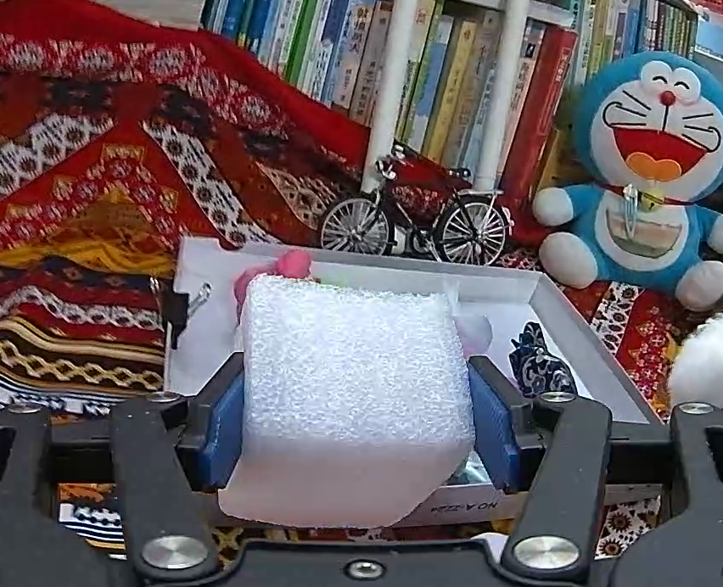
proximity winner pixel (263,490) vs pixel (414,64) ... pixel (263,490)
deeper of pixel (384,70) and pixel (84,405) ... pixel (384,70)
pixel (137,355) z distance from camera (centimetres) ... 37
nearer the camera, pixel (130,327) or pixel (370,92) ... pixel (130,327)
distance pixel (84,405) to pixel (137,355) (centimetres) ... 6
